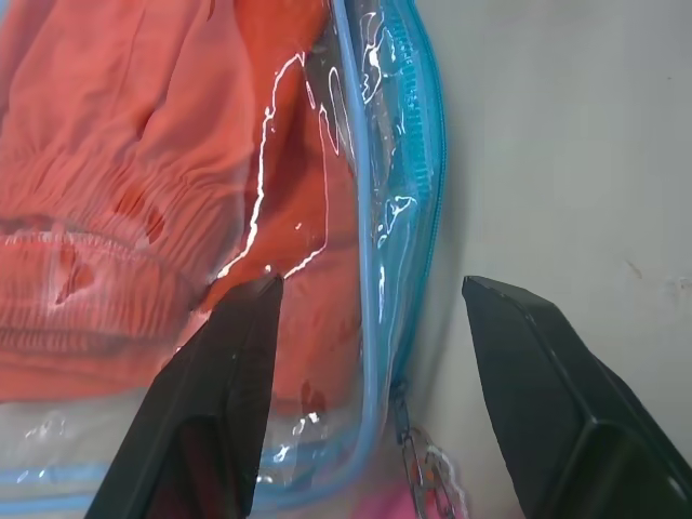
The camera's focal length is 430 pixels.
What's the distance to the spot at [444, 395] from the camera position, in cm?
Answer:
12.0 cm.
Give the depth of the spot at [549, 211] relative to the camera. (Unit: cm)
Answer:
13.5 cm.
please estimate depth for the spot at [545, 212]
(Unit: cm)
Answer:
13.6 cm.
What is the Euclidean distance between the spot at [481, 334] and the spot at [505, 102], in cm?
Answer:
9.6 cm.
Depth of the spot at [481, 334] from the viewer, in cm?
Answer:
9.1 cm.
